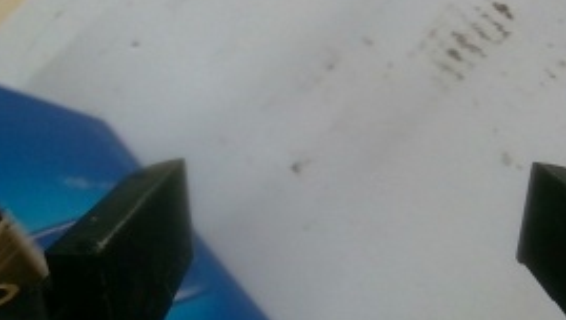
[INFO] the surface at (104, 74) distance to camera (centimetres): 35.4
[INFO] depth of the surface at (442, 38) (centimetres): 31.3
[INFO] measured distance the surface at (463, 302) to the surface at (49, 55) (centimetres): 35.3
[INFO] lens-to-surface at (463, 302) distance (centimetres): 29.6
[INFO] depth to the surface at (120, 140) (centimetres): 34.6
[INFO] the surface at (455, 215) distance from lens (centimetres): 30.1
[INFO] the surface at (49, 55) depth (from camera) (centimetres): 36.3
